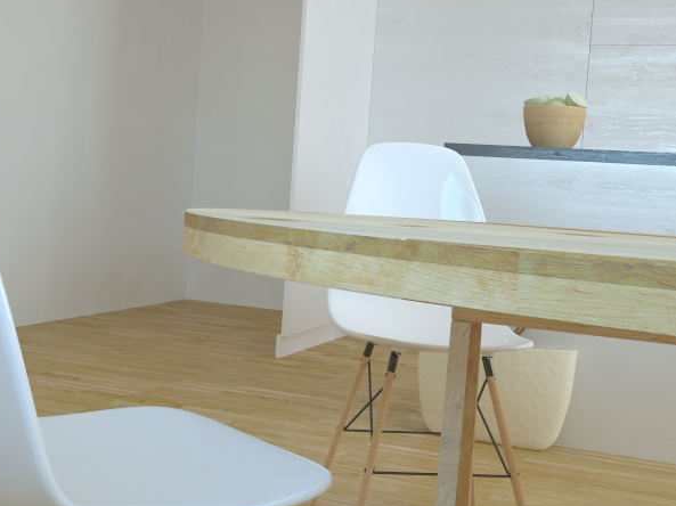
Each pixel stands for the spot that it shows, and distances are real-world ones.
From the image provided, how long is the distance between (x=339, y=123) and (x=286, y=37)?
56.6 inches

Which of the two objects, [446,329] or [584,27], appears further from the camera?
[584,27]

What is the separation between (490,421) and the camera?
3207mm

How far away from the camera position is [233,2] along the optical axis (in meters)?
6.25

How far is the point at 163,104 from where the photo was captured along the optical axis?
5.97 m

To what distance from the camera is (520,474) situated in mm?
2898

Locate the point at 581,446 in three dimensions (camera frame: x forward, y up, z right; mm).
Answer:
(3254, -613, 773)

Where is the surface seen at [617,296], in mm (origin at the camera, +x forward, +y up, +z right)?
(980, -42, 267)

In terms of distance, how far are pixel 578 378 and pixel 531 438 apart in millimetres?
251

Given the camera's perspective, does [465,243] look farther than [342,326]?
No

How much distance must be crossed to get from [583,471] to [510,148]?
1.03m

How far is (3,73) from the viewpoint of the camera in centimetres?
459

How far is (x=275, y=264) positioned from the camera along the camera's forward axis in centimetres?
126

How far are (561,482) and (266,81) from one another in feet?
12.8

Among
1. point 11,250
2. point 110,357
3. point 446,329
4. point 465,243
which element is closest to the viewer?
point 465,243

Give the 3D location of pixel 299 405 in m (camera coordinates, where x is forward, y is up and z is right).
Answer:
(3.58, -0.54, -0.14)

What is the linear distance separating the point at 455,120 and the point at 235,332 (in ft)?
5.14

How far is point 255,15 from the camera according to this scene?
244 inches

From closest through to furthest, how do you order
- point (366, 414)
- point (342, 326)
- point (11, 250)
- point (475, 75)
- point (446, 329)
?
point (342, 326), point (446, 329), point (366, 414), point (11, 250), point (475, 75)

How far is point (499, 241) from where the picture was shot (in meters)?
1.21

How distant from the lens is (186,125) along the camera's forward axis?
6.25 metres

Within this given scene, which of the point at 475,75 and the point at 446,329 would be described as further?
the point at 475,75

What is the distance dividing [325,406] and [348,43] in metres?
2.07
